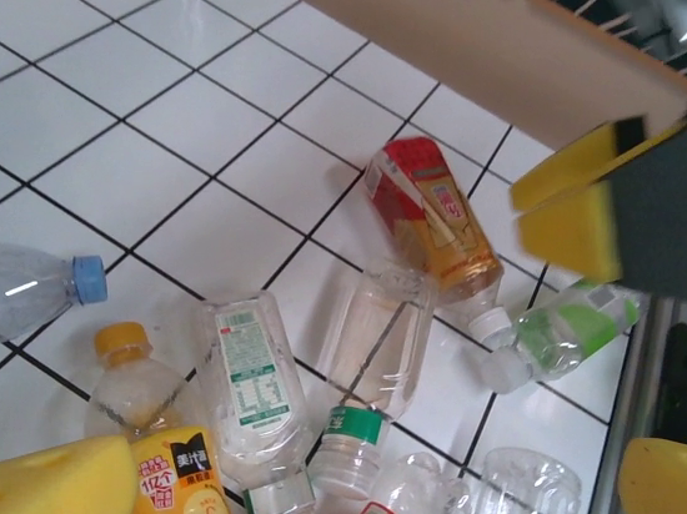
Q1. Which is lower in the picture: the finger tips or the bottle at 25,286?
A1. The finger tips are lower in the picture.

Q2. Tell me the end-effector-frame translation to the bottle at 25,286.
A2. You'd move 218 mm to the left, 65 mm down and 202 mm forward.

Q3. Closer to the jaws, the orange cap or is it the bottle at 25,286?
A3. The orange cap is nearer.

